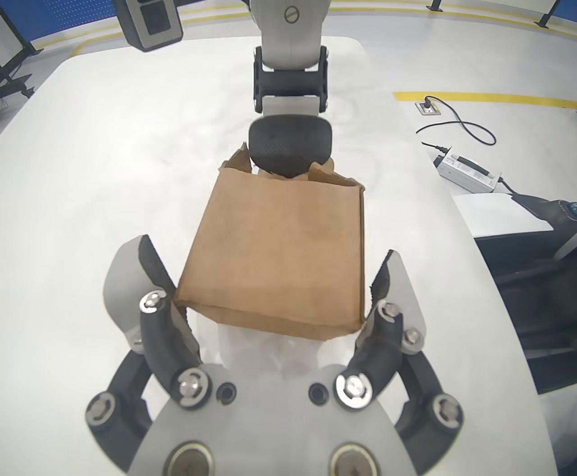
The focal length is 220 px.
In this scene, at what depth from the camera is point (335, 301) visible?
0.091m

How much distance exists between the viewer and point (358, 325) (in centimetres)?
8.9

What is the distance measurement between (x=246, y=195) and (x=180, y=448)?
103 millimetres

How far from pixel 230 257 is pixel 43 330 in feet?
0.610

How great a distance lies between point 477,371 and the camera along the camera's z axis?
14.5cm

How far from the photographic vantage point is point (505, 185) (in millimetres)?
903

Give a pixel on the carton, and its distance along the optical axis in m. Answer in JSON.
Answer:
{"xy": [279, 243], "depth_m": 0.105}

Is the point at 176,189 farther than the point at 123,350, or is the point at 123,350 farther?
the point at 176,189

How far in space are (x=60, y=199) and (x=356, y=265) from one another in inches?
11.90

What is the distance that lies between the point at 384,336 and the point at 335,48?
1.630 feet

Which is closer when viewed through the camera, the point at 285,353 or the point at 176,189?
the point at 285,353

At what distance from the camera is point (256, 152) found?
0.505ft

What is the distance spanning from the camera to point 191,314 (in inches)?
6.57

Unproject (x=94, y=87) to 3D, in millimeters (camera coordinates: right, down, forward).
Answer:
(-297, -253, 326)

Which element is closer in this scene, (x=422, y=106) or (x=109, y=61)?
(x=109, y=61)

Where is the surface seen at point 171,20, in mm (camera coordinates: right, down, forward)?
(-70, -149, 133)

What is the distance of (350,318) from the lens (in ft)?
0.292

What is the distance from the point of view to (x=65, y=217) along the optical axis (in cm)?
20.9
